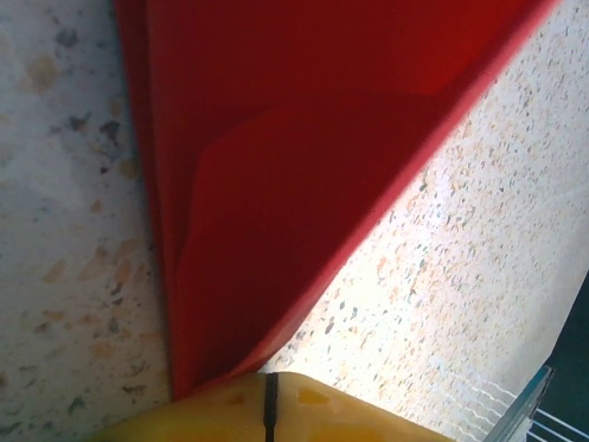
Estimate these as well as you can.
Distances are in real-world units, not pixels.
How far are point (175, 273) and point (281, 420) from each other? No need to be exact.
0.03 m

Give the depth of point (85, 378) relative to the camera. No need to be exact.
0.06 m

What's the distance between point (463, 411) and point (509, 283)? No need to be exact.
0.09 m

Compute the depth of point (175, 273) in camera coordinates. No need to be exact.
0.06 m

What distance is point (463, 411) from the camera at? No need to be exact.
0.27 m

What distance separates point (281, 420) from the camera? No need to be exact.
0.07 m

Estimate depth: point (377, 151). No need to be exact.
0.07 m

